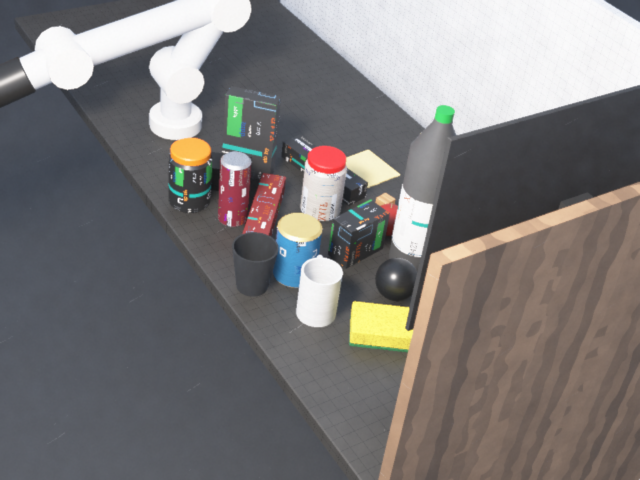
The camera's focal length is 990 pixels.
what is distance of pixel (526, 94) to the camera
Round it.
Answer:
Approximately 1.9 meters
What distance is there between the box located at (358, 233) and pixel (397, 174)? Round it.
Answer:
Approximately 0.3 meters
depth from camera for the ball located at (396, 279)
Round it.
Answer:
Approximately 1.6 meters
How far does the ball located at (396, 279) sit from the tile located at (370, 168)? Round it.
Answer:
Approximately 0.4 meters
What distance is the box located at (358, 233) from the camera at? Round it.
Answer:
Approximately 1.7 meters
Seen from the camera, which is farther off, pixel (327, 167) or pixel (235, 77)?
Answer:
Pixel (235, 77)
